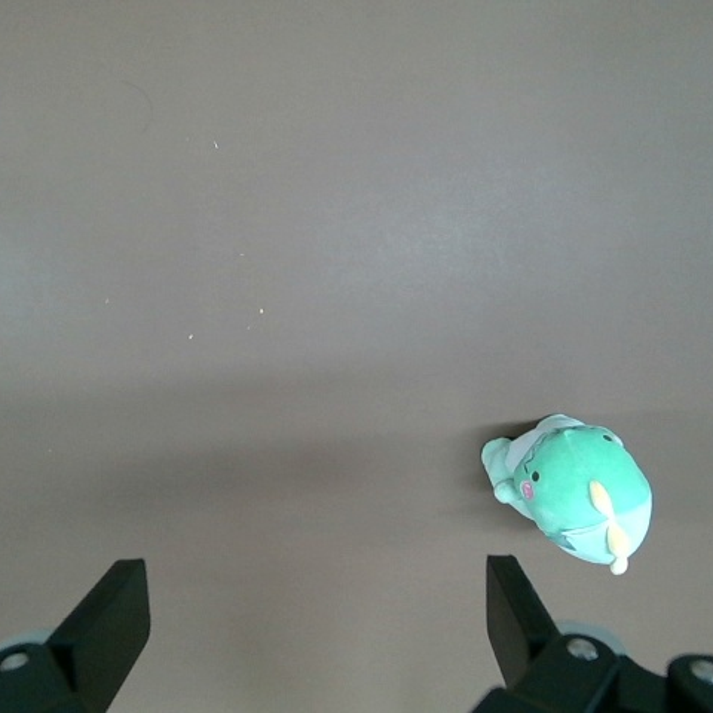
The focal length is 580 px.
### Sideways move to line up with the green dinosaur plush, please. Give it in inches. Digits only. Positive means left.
-7.1

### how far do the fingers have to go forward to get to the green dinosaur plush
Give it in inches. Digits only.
11.1

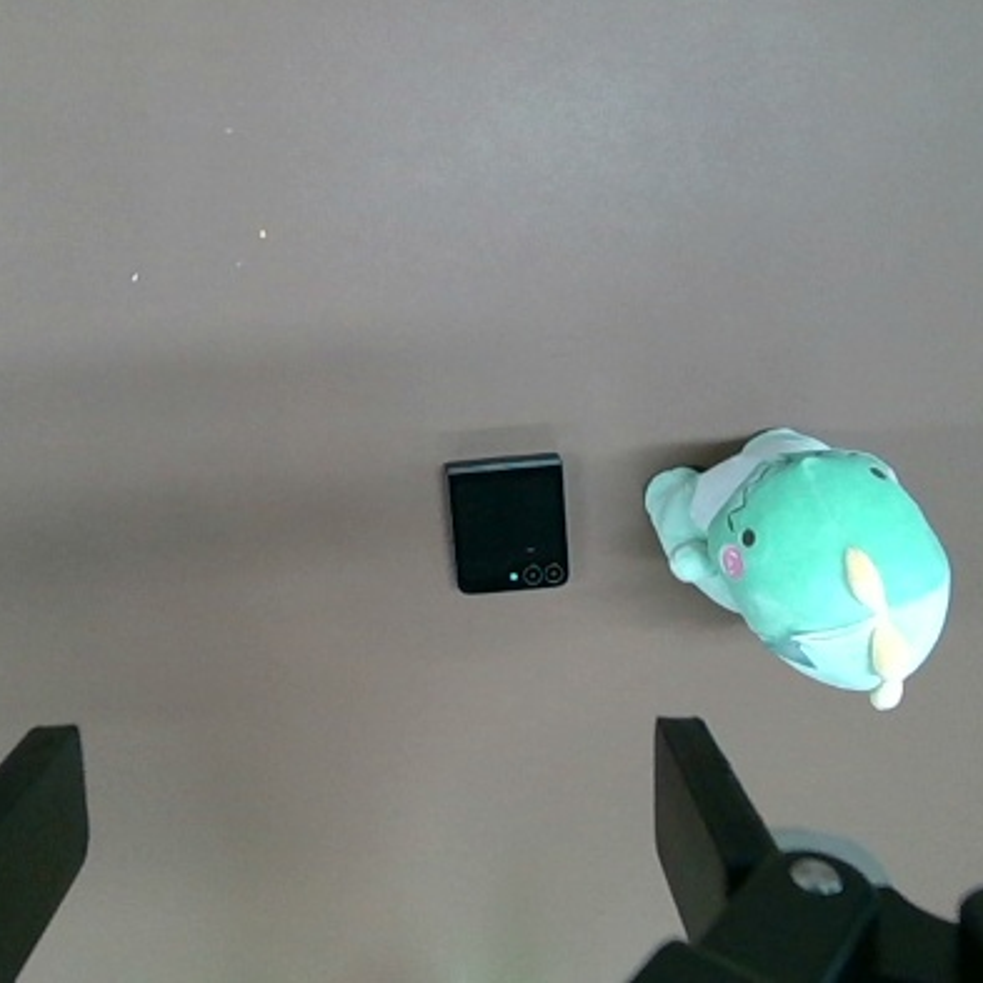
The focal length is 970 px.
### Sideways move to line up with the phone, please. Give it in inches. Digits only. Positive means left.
-2.4

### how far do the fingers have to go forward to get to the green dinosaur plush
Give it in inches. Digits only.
10.4

